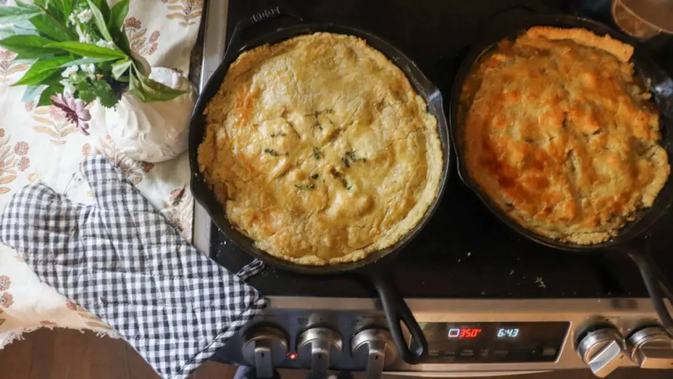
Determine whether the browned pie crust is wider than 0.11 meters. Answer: yes
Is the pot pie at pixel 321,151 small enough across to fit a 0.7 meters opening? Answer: yes
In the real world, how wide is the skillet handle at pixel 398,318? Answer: 0.027 meters
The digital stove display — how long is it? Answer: 0.158 meters
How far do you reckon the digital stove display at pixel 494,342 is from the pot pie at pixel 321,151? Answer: 0.303 meters
